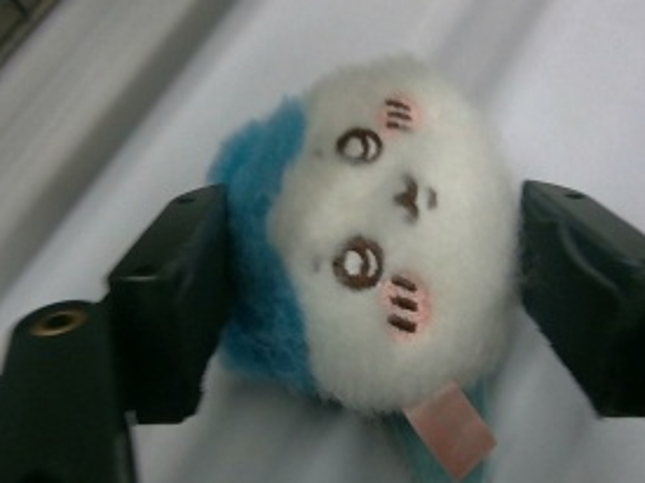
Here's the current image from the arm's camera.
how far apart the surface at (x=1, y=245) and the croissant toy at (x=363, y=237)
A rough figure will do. no croissant toy in view
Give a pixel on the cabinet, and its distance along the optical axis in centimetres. cabinet not visible
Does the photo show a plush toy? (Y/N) Y
